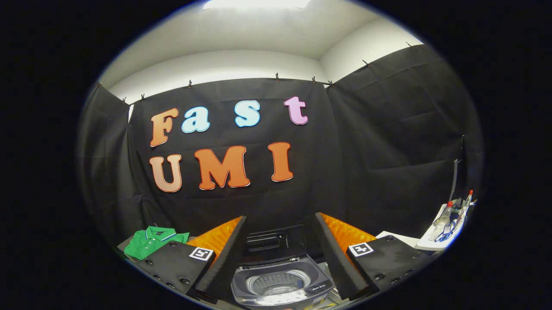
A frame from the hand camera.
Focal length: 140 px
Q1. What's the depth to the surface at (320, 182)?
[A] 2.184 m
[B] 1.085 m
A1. B

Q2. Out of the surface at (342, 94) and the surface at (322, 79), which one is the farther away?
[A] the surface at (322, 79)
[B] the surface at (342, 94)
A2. A

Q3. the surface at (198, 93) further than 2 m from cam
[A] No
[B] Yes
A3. A

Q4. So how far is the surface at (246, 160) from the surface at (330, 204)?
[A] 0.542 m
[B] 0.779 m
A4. B

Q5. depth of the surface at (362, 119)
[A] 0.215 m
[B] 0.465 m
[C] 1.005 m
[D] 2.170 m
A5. C

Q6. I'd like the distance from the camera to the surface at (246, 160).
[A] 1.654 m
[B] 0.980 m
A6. B

